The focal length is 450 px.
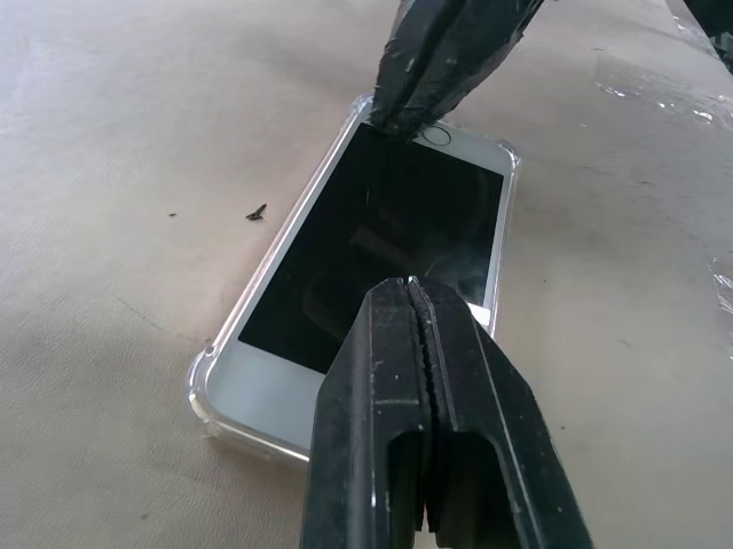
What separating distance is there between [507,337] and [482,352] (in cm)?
5.5

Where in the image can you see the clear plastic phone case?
[206, 376]

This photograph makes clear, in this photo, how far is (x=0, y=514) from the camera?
0.072 metres

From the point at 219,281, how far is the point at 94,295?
0.026 metres

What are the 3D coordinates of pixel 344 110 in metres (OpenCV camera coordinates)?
(-0.008, -0.057, 0.156)

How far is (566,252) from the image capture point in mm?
141

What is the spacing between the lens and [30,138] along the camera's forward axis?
120 millimetres

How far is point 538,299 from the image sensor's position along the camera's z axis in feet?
0.417

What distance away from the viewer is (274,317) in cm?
10.2

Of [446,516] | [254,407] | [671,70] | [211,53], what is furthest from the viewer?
[671,70]

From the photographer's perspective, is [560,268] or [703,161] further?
[703,161]

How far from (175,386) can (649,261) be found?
14.7 centimetres

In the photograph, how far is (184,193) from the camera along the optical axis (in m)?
0.120

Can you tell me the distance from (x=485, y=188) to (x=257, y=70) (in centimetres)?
9.1

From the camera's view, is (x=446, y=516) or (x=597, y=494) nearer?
(x=446, y=516)

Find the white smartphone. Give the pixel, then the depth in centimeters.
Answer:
(378, 230), 12.4 centimeters

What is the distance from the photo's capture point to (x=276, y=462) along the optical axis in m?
0.086

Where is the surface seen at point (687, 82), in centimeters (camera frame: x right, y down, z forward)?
(17.5, -10.6, 24.4)

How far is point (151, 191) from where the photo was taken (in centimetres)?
11.8
